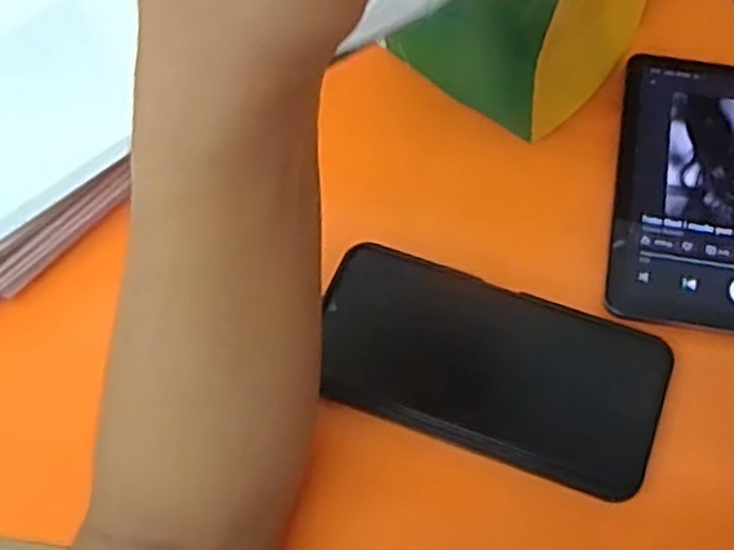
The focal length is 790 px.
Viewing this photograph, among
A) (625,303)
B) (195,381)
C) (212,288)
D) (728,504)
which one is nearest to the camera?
(212,288)

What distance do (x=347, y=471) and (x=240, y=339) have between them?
0.154 m

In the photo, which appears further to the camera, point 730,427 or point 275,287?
point 730,427

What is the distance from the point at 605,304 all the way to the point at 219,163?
0.795ft

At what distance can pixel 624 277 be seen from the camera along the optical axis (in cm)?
37.8

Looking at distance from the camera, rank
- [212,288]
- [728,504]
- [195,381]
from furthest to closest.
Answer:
[728,504], [195,381], [212,288]

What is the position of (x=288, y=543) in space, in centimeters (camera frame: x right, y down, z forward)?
(-3.3, 11.8, 36.1)

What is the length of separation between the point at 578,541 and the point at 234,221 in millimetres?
245

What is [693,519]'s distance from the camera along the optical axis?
1.127 feet

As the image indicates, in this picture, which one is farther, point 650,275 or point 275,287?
point 650,275

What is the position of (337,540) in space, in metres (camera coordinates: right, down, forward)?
(-0.012, 0.120, 0.367)

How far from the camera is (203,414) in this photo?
0.862 feet

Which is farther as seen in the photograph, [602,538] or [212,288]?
[602,538]

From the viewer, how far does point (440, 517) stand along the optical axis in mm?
372

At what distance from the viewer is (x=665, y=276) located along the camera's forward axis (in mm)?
375

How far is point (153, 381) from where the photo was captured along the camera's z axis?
9.94 inches

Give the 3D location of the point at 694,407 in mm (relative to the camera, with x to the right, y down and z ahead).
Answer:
(151, 62, 352)

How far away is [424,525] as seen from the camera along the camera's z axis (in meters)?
0.371

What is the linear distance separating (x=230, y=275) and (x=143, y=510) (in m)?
0.118

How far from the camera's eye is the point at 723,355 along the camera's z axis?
0.348 metres

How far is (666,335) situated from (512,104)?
14.5cm

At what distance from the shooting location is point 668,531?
13.68 inches

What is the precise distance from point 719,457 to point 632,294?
8.4cm
